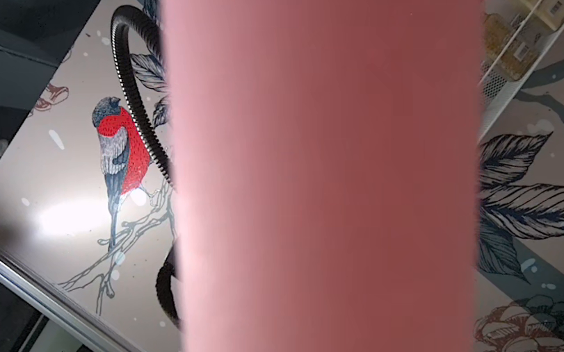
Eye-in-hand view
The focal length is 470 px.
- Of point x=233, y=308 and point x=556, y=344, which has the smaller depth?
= point x=233, y=308
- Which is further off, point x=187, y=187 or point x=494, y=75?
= point x=494, y=75
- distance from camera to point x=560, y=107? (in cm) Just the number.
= 76.3
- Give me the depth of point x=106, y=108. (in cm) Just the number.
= 85.5
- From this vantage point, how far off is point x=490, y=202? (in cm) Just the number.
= 78.4
